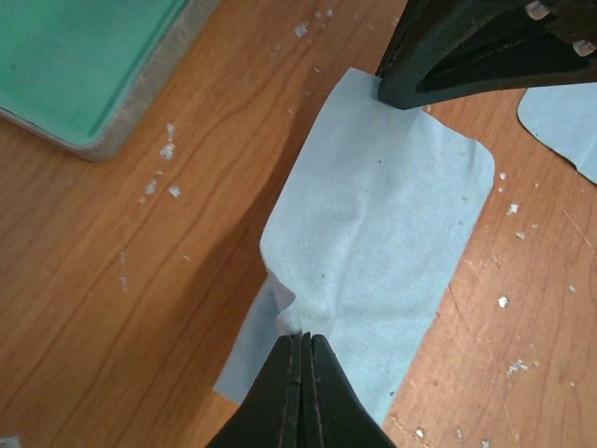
<question>Distance between the pale blue cloth at pixel (382, 215) and the surface at (432, 97) please
Report lengths in millimeters.</question>
<answer>47mm</answer>
<question>Distance between the surface at (184, 427) and the surface at (479, 81) please
Report lengths in millimeters.</question>
<answer>155mm</answer>
<question>Distance between the surface at (61, 370) and the surface at (344, 315) please
Report lengths in millimeters.</question>
<answer>102mm</answer>
<question>Distance between the surface at (352, 214) and the surface at (113, 341) please
Report lengths in millimeters.</question>
<answer>97mm</answer>
<question>depth of the pale blue cloth at pixel (382, 215)
Report lengths in millimeters.</question>
<answer>146mm</answer>
<question>What's the depth to the surface at (184, 427) (millimeters)?</question>
<answer>126mm</answer>
<question>How much distance separates the camera from the surface at (479, 81) (millimeters)?</question>
<answer>119mm</answer>
